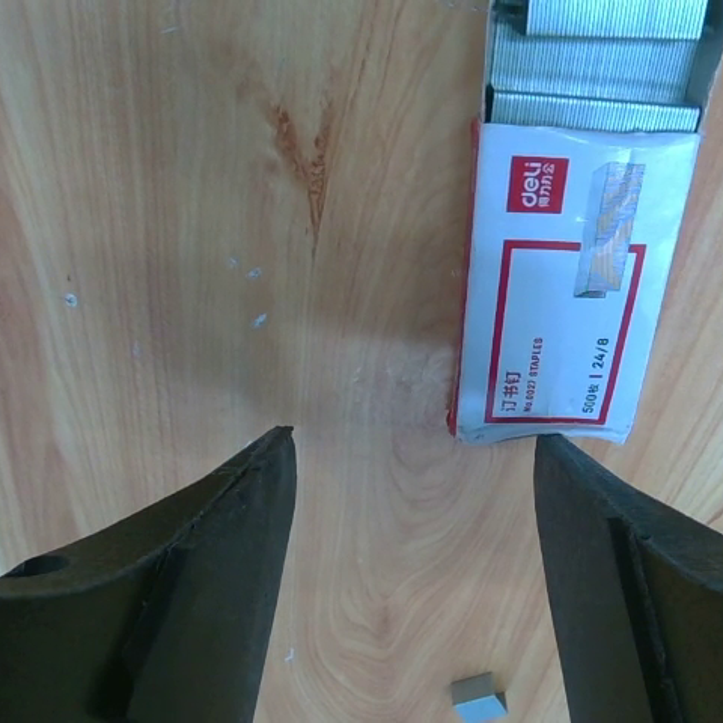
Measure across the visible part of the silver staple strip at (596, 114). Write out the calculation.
True span ≈ 3.6 cm
Endpoints: (491, 106), (698, 123)
Span in the image = √((698 - 491)² + (123 - 106)²) = 208 px
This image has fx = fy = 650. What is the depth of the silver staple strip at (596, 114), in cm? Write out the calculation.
Distance from the camera = focal length × true span / span in the image = 650 × 3.6 / 208 = 11.2 cm
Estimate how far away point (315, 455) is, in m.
0.16
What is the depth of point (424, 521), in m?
0.17
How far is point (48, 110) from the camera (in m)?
0.12
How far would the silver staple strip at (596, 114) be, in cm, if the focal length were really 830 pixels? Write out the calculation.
Distance from the camera = focal length × true span / span in the image = 830 × 3.6 / 208 = 14.4 cm
